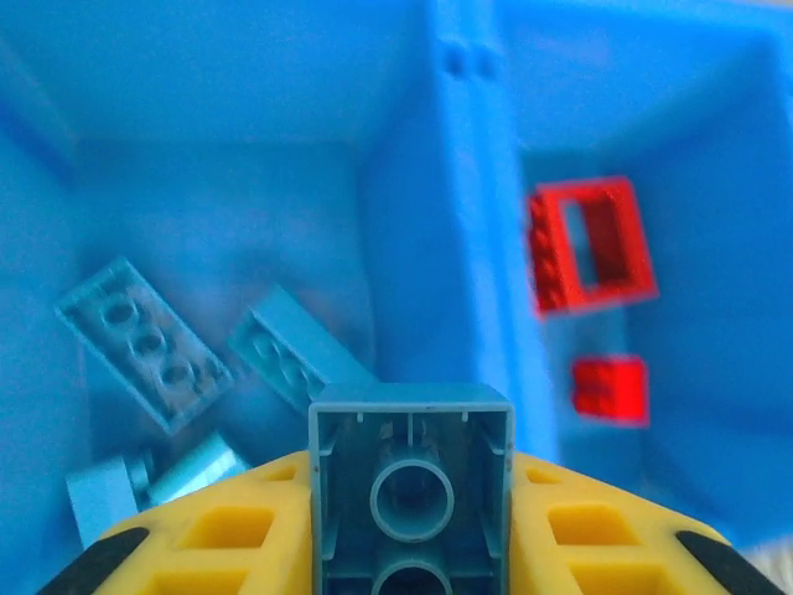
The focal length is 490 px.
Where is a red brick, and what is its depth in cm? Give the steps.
Pixel: (611, 386)
Edges: (573, 391), (648, 391)
Size in pixels = 648 - 573 = 75 px
True size: about 3.8 cm
Depth = focal length * true size / size in pixels = 490 * 3.8 / 75 = 24.8 cm
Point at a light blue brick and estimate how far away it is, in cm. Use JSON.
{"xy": [409, 477], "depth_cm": 7.9}
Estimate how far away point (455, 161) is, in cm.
14.6
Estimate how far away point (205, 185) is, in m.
0.225
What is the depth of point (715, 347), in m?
0.240
